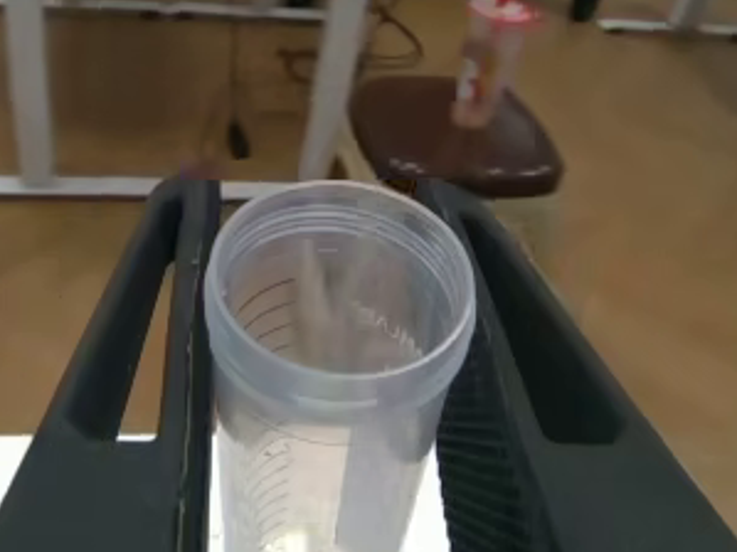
Quick one: depth of the spot at column 592, row 282? Roughly is fine. Reply in plain English. Around 1.8 m.
how far apart the spot at column 691, row 8 and the spot at column 264, row 65
Roughly is fine. Reply in plain English. That's roughly 1.5 m.
When you look at this picture and think about how far things are from the camera, which would you say is nearer, the spot at column 494, row 3 or the spot at column 195, row 161? Reply in plain English. The spot at column 494, row 3 is the nearer one.
Camera distance of the spot at column 264, row 65? Roughly is fine. Reply in plain English. It's roughly 2.2 m from the lens.
How far back from the lens is the spot at column 484, row 89? Roughly is fine. Reply in plain English. That's 1.2 m.
Camera distance of the spot at column 701, row 60? Roughly is fine. Reply in plain English. 2.7 m.
How far do you reckon the spot at column 701, row 60 is from the spot at column 484, row 89? Roughly is fine. Reply in plain English. About 1.8 m, straight-line.
